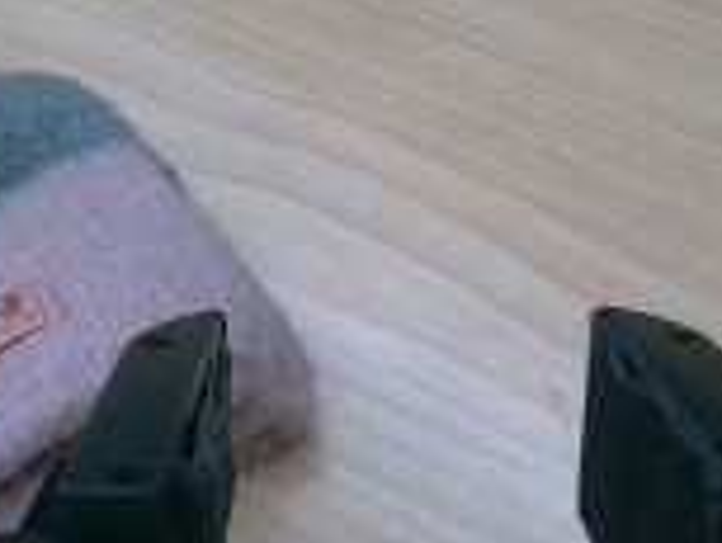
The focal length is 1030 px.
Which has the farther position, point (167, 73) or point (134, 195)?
point (167, 73)

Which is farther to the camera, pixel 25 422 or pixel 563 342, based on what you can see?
pixel 563 342

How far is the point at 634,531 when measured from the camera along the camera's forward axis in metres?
0.088

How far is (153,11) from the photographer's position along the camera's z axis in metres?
0.251

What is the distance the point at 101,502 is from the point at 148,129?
6.61 inches

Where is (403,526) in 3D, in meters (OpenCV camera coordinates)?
(0.007, 0.044, 0.176)

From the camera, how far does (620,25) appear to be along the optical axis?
249mm

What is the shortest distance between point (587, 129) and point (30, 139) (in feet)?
0.388

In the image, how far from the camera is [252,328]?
0.166 meters

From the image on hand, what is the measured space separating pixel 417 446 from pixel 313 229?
5.3 centimetres

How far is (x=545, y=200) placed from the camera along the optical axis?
0.716ft

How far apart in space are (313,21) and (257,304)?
104 mm

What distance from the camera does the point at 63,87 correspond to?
201mm

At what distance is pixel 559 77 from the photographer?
239mm

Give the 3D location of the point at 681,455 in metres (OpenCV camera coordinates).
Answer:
(0.024, 0.014, 0.078)

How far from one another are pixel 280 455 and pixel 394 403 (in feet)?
0.076

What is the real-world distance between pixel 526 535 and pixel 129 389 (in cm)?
10.7

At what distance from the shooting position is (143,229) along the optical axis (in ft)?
0.539

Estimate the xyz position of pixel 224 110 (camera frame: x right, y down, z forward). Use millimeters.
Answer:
(-31, -36, 232)

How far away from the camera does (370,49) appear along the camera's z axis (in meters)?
0.244

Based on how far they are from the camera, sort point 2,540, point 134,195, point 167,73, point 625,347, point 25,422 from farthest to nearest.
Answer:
point 167,73
point 134,195
point 25,422
point 625,347
point 2,540

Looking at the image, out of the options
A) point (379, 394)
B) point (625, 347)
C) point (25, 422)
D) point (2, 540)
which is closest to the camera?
point (2, 540)

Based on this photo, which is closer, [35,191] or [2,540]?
[2,540]
